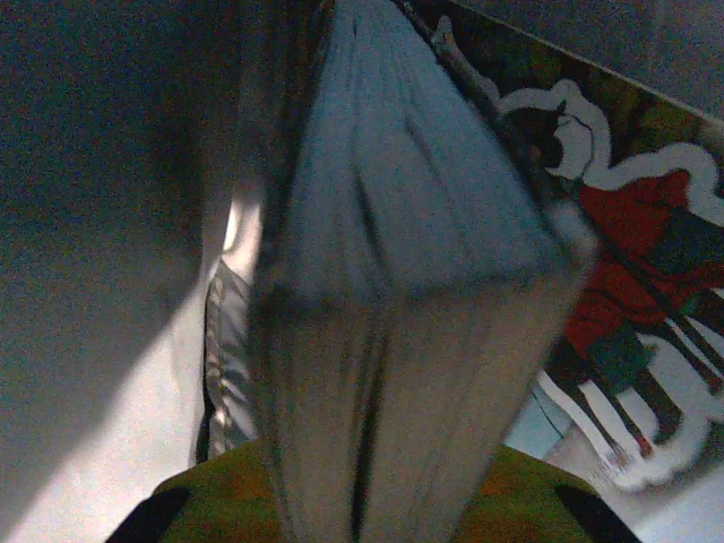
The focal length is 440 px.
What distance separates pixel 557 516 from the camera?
0.183 feet

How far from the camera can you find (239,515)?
2.26 inches

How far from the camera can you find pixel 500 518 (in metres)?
0.057

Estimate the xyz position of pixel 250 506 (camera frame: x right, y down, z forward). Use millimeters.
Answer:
(-15, 31, 59)

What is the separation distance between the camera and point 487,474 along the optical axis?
0.065 m

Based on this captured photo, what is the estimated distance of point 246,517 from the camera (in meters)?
0.057

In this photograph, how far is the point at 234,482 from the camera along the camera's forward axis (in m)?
0.065

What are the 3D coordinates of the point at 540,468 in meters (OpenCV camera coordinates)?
(0.027, 0.030, 0.068)

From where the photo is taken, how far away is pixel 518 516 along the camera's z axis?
0.183 ft

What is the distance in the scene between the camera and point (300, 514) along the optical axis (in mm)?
58

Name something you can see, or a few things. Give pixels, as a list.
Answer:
- books (395, 341)
